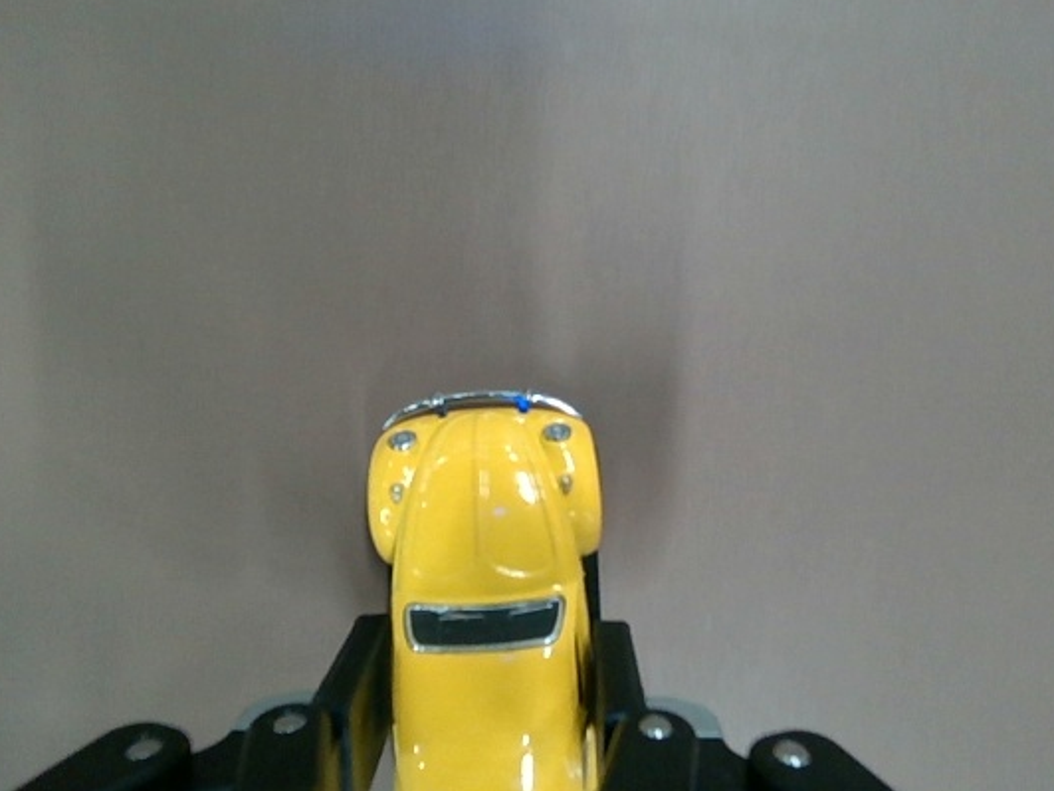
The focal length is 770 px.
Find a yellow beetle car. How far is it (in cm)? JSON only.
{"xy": [484, 480], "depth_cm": 13.8}
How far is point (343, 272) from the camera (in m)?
0.16
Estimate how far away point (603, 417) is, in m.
0.17
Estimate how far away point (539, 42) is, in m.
0.16
